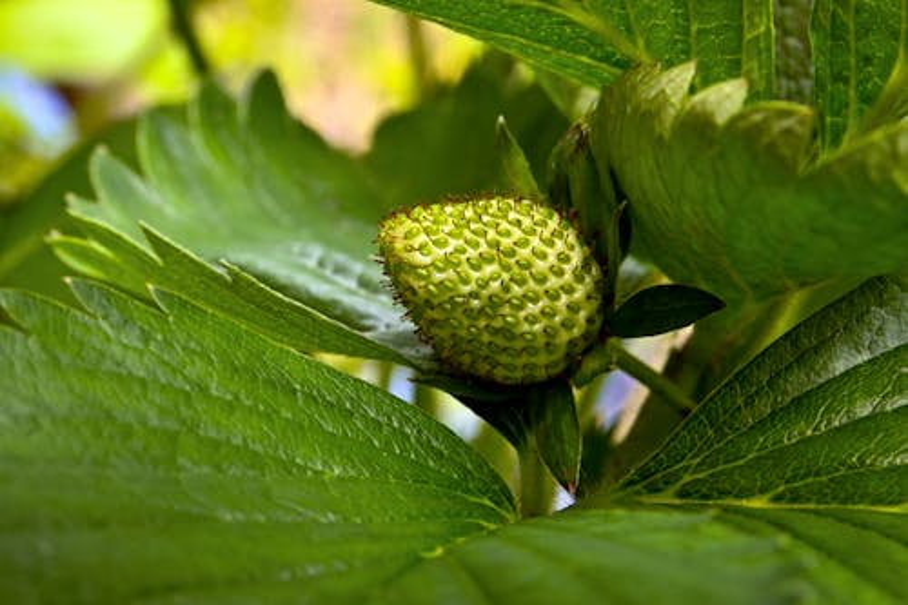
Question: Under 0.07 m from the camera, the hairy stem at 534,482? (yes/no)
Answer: no

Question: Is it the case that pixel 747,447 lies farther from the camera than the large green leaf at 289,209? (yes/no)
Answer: no

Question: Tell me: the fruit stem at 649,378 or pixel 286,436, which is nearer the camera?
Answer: pixel 286,436

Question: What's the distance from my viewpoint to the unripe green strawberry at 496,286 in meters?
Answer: 0.145 m

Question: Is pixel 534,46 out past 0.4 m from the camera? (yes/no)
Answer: no

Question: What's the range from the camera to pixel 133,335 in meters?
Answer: 0.136 m

